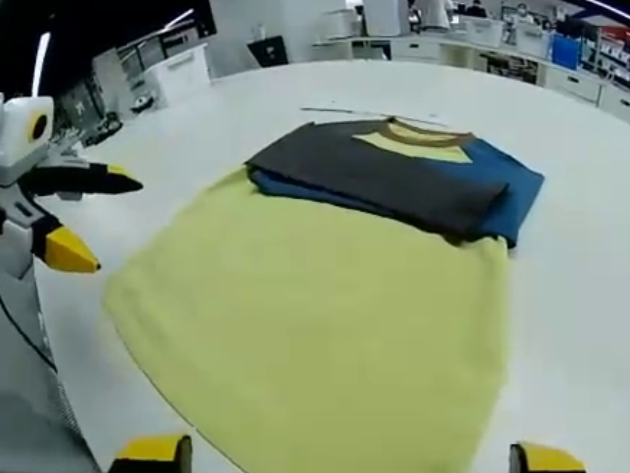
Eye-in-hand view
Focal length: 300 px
extra camera distance the spot at pixel (529, 304) compared to the spot at pixel (150, 447) - 10 centimeters
the spot at pixel (444, 211) depth from viewpoint - 25 centimeters
camera distance the spot at pixel (335, 267) minus the spot at pixel (263, 333) - 3 centimeters
